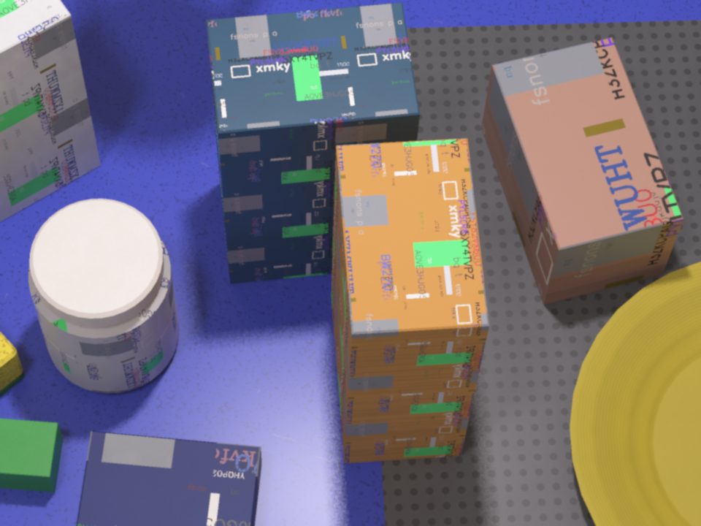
How much further away from here is pixel column 295, row 256 than the box at column 406, row 298? Report lengths in centimeters. 17.1
In this picture, how far from the camera is the jar at column 104, row 295? Report lengths in centimeters. 95.9
Camera distance of pixel column 573, row 424? Report lengths in centimeters. 102.4
Pixel column 283, row 217 closer than 220 centimetres to the lens? True or false? true
